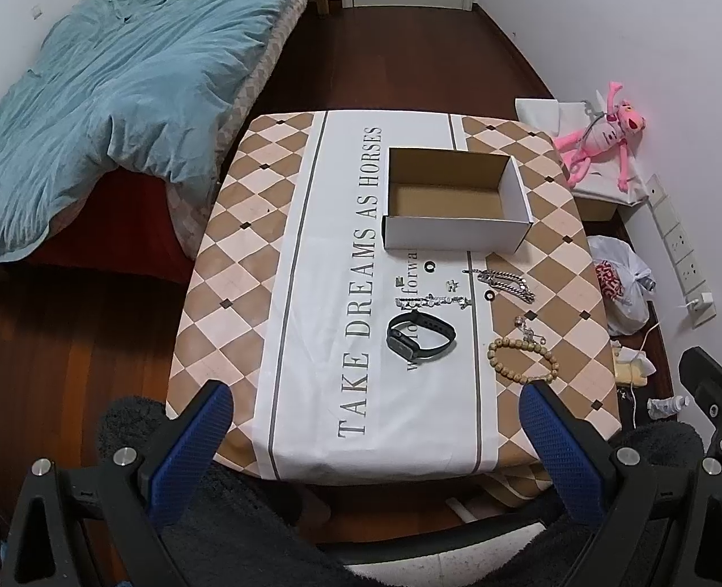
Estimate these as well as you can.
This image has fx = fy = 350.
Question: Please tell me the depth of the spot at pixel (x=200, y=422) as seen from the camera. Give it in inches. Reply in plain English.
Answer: Looks like 3.4in.

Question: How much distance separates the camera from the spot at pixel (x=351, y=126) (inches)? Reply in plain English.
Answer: I'd estimate 21.9in.

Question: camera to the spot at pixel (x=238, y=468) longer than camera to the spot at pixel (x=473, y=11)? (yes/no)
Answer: No

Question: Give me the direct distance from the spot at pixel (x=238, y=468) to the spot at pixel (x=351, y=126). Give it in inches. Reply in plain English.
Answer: The distance is about 21.6in.

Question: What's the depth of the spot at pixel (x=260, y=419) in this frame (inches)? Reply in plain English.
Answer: Close to 14.1in.

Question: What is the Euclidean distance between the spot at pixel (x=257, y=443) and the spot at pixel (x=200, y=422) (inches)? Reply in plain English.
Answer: About 11.8in.

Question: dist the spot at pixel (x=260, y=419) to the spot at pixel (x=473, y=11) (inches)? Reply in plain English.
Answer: About 109.8in apart.

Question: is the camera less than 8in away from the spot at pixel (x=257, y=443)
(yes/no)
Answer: No

